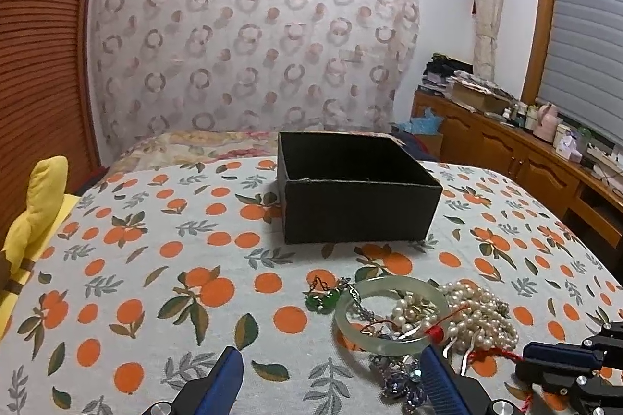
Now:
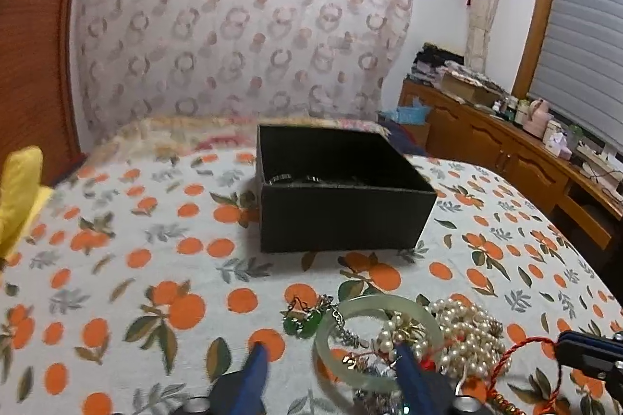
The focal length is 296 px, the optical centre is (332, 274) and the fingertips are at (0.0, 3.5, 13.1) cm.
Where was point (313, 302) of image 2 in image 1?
[332, 283]
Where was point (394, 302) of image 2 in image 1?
[406, 283]
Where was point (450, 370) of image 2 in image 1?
[458, 342]
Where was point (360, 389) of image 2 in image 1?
[376, 355]
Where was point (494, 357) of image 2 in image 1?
[501, 333]
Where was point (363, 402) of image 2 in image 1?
[378, 367]
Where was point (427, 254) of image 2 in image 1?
[436, 245]
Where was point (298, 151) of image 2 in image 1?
[316, 153]
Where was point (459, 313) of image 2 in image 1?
[466, 294]
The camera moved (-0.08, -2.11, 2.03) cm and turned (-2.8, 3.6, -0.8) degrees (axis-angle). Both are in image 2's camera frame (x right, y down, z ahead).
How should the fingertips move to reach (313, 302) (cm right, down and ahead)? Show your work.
In image 1: (332, 283)
Lens distortion: small
Corrected for the turn = (332, 283) rotated by (2.8, -3.6, 0.8) degrees = (313, 268)
Disparity in y = 268 − 302 = -34 px
Pixels from centre = 268 − 274 = -6 px
Depth = (focal length × move down − pixels from centre × move ahead) ÷ disparity = (296 × (-2.11) − (-6) × 2.03) ÷ (-34) = (-624.56 − (-12.18)) ÷ (-34) = -612.38 ÷ (-34) = 18.0 cm
Right of the camera = (x − centre x) × depth ÷ focal length = (313 − 332) × 18.0 ÷ 296 = -1.2 cm
Down from the camera = (y − centre y) × depth ÷ focal length = (302 − 274) × 18.0 ÷ 296 = 1.7 cm
Offset = (right, down, depth) − fingertips = (-1.2, 1.7, 18.0) − (0.0, 3.5, 13.1) = (-1.2, -1.8, 4.9) cm
Would the fingertips close on that exact spot? no
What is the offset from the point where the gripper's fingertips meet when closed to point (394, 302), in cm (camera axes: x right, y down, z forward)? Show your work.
In image 1: (406, 283)
Lens distortion: small
Corrected for the turn = (406, 283) rotated by (2.8, -3.6, 0.8) degrees = (386, 269)
Disparity in y = 269 − 302 = -33 px
Pixels from centre = 269 − 274 = -5 px
Depth = (focal length × move down − pixels from centre × move ahead) ÷ disparity = (296 × (-2.11) − (-5) × 2.03) ÷ (-33) = (-624.56 − (-10.15)) ÷ (-33) = -614.41 ÷ (-33) = 18.6 cm
Right of the camera = (x − centre x) × depth ÷ focal length = (394 − 332) × 18.6 ÷ 296 = 3.9 cm
Down from the camera = (y − centre y) × depth ÷ focal length = (302 − 274) × 18.6 ÷ 296 = 1.8 cm
Offset = (right, down, depth) − fingertips = (3.9, 1.8, 18.6) − (0.0, 3.5, 13.1) = (3.9, -1.7, 5.5) cm
Would the fingertips close on that exact spot? no
